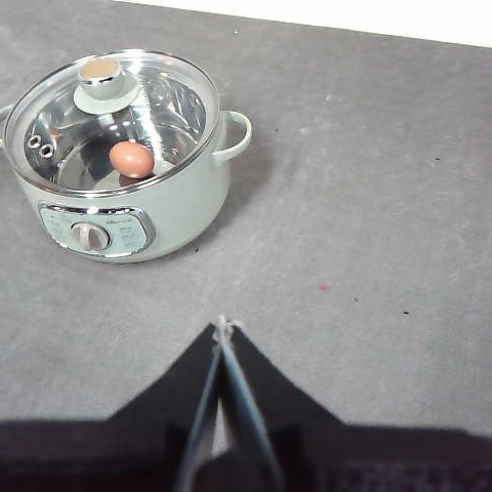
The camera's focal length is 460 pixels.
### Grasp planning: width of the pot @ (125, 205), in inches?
9.2 inches

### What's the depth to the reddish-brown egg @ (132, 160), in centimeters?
Depth: 52.0 centimeters.

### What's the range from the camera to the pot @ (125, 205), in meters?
The depth is 0.456 meters.

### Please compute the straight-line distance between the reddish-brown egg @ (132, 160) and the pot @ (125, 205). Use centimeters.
Roughly 8.5 centimeters.

